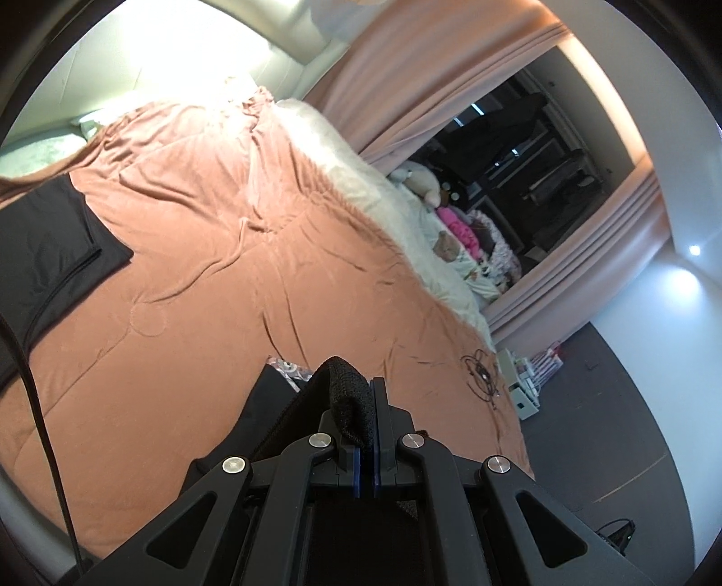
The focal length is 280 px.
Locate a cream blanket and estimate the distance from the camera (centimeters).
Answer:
(361,189), 94.0 centimeters

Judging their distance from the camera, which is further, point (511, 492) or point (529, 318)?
point (529, 318)

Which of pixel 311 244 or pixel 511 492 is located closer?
pixel 511 492

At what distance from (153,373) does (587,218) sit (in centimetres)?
227.3

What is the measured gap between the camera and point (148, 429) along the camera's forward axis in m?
0.203

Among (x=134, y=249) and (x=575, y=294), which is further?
(x=575, y=294)

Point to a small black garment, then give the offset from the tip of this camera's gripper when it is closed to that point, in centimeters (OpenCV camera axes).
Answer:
[266, 406], offset (-12.4, 8.6, 20.1)

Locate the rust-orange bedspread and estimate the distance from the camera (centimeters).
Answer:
(217, 253), 43.5 centimeters

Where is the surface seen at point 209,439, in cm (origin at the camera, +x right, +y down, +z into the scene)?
(-16.8, 13.9, 25.0)

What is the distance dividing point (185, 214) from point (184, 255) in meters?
0.115

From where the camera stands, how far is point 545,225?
176.0cm

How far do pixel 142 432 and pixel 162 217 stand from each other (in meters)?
0.361

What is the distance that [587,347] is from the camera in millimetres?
1526

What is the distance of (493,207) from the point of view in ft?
6.687

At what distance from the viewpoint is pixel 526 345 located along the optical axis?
5.764 ft

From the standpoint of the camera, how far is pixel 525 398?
154.6 cm

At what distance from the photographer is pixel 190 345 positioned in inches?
11.98

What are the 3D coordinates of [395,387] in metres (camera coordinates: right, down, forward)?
(0.069, 0.159, 0.577)

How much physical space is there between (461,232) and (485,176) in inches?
33.15

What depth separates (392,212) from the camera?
1.022 meters

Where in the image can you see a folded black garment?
(45, 253)
